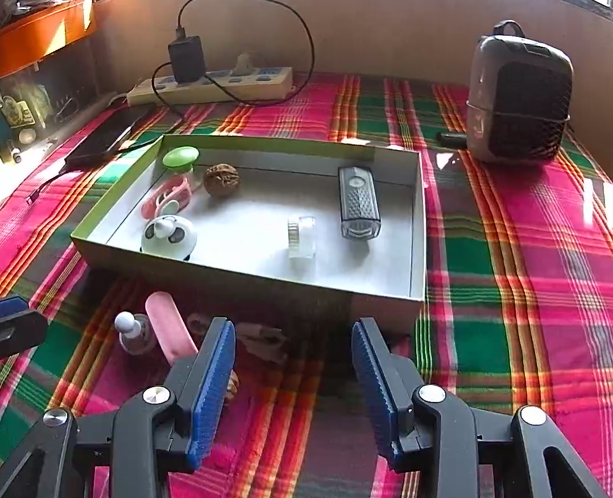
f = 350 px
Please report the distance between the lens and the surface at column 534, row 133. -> 10.9 inches
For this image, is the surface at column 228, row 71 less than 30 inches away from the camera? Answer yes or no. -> Yes
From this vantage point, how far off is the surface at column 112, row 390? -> 6.8 inches
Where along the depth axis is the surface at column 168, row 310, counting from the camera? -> 7.3 inches
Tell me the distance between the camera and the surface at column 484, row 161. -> 12.4 inches
